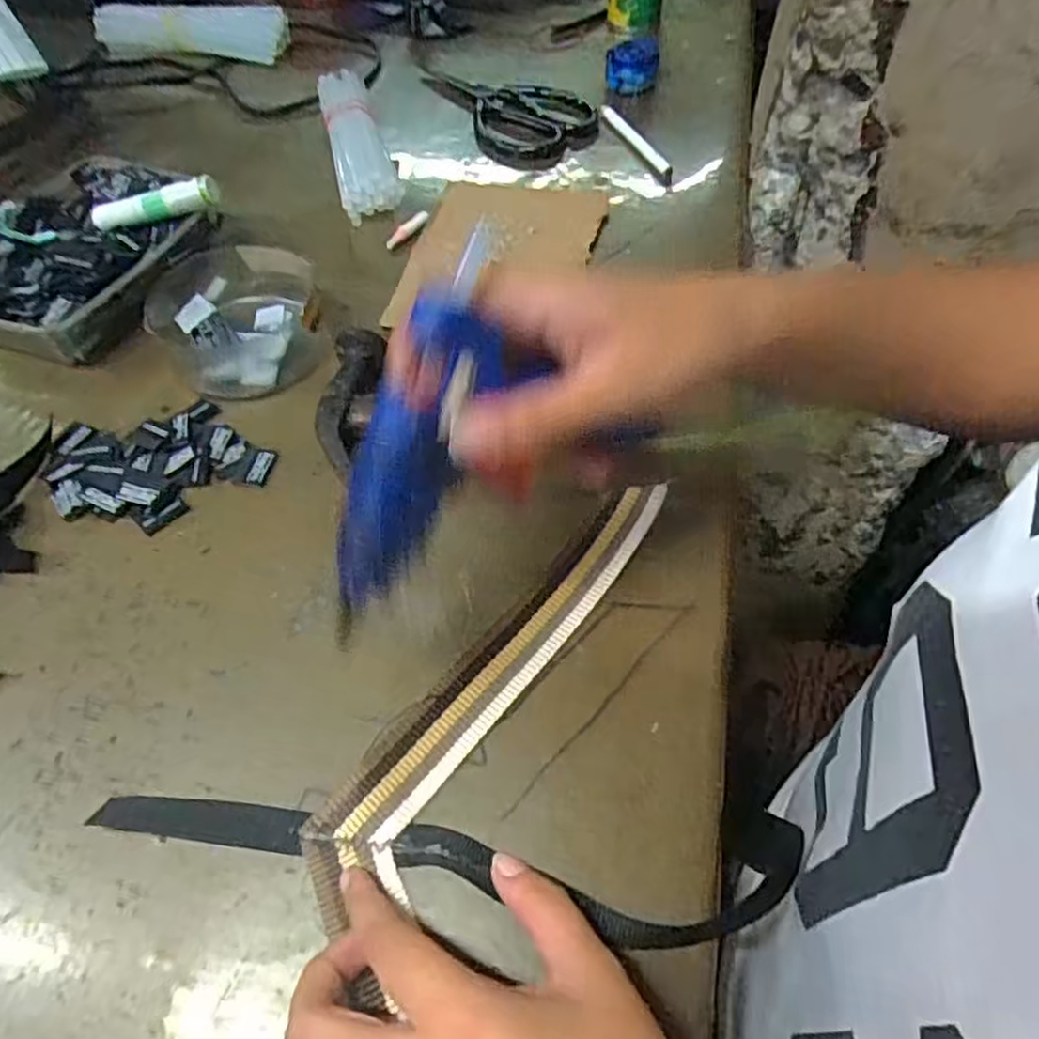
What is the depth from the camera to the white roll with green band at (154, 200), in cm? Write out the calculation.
Edge pixels: (92, 224), (217, 187)
True span across the view ≈ 8.5 cm
Apparent span = √((217 - 92)² + (224 - 187)²) = 130 px
Focal length ≈ 730 px
Distance from the camera = focal length × true span / apparent span = 730 × 8.5 / 130 = 47.7 cm
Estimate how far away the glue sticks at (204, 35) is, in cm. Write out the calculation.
Edge pixels: (92, 22), (290, 35)
True span across the view ≈ 18.8 cm
Apparent span = √((290 - 92)² + (35 - 22)²) = 198 px
Distance from the camera = focal length × true span / apparent span = 730 × 18.8 / 198 = 69.3 cm
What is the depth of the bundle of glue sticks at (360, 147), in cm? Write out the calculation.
Edge pixels: (327, 73), (378, 214)
True span across the view ≈ 11.7 cm
Apparent span = √((378 - 327)² + (214 - 73)²) = 150 px
Distance from the camera = focal length × true span / apparent span = 730 × 11.7 / 150 = 56.9 cm
